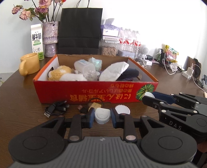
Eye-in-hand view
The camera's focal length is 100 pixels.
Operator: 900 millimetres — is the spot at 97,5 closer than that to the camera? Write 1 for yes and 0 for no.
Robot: 1
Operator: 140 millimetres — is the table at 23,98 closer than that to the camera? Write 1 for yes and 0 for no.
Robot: 0
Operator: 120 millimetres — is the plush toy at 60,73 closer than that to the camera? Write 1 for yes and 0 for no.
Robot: 0
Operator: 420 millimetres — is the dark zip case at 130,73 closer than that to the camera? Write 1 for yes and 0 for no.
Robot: 1
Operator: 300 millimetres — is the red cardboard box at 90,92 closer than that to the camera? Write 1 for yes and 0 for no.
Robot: 1
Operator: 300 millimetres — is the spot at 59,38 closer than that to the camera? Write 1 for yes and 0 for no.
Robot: 0
